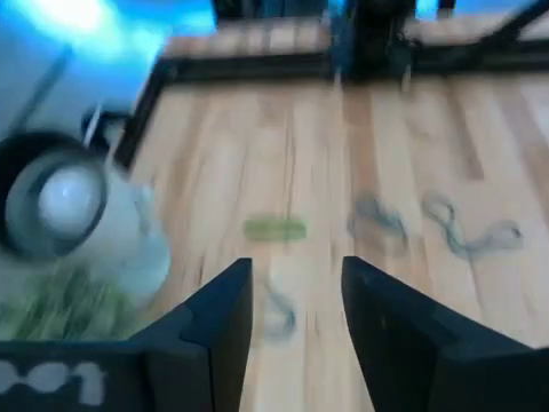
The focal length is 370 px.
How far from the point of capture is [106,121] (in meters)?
0.571

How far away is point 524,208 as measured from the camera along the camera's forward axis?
1.434 feet

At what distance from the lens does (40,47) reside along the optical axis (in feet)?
8.238

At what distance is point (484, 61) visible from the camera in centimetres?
58.5

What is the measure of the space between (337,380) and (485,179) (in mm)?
311

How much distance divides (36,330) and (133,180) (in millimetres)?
294

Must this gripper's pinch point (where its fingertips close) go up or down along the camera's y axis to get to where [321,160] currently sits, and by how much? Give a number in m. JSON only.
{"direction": "up", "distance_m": 0.083}

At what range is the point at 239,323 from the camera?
0.080 metres

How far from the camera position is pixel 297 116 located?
1.891ft

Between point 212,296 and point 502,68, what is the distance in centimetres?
66.8

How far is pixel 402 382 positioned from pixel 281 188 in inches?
16.82

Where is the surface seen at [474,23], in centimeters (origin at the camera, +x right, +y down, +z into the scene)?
(35.3, -32.3, 66.0)

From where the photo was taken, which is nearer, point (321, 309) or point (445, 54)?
point (321, 309)

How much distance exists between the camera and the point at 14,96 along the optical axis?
2209 mm

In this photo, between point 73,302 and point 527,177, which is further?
point 527,177

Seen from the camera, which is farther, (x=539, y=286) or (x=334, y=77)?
(x=334, y=77)

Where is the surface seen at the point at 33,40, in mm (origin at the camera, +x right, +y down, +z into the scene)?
(-1715, -1178, 2585)

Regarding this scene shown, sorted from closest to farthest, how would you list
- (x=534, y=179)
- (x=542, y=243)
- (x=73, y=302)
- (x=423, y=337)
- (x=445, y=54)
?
(x=423, y=337) < (x=73, y=302) < (x=542, y=243) < (x=534, y=179) < (x=445, y=54)

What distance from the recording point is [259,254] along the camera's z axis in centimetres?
43.8

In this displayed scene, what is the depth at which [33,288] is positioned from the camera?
285 millimetres

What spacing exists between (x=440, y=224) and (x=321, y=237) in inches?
5.49

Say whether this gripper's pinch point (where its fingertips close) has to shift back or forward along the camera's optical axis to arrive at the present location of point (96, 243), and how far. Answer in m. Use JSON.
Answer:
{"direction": "forward", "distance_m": 0.181}

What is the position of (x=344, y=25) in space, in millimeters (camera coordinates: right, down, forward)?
(108, -278, 574)

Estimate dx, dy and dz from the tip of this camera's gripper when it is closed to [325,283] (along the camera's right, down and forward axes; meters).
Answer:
(0.048, 0.065, 0.298)

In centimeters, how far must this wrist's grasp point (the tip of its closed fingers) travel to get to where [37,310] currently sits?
25.8

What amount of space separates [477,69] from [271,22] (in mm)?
417

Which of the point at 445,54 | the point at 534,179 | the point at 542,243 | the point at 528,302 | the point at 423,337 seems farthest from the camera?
the point at 445,54
